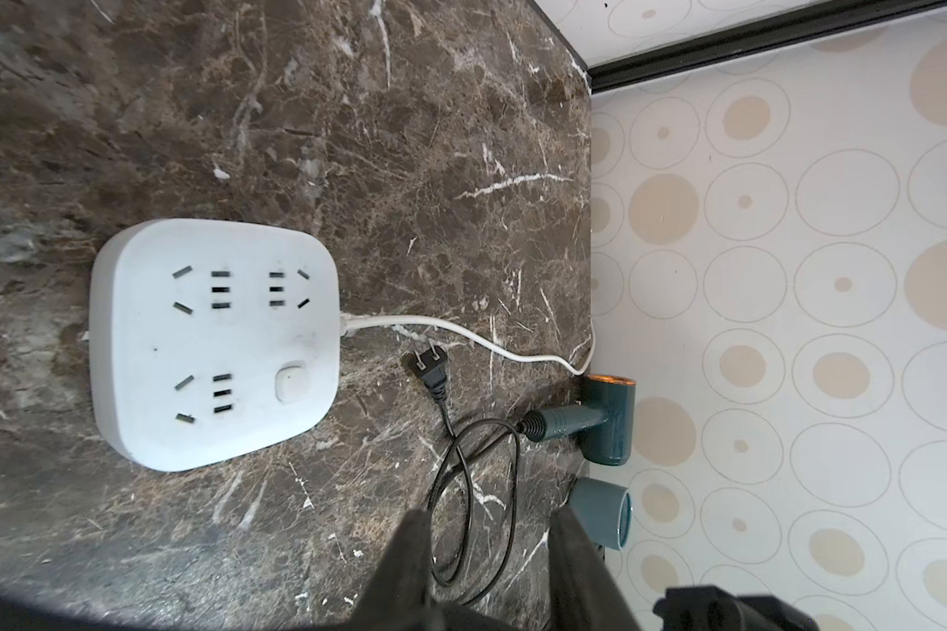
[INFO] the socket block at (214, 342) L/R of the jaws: Left.
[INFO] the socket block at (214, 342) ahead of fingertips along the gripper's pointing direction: 88 millimetres.
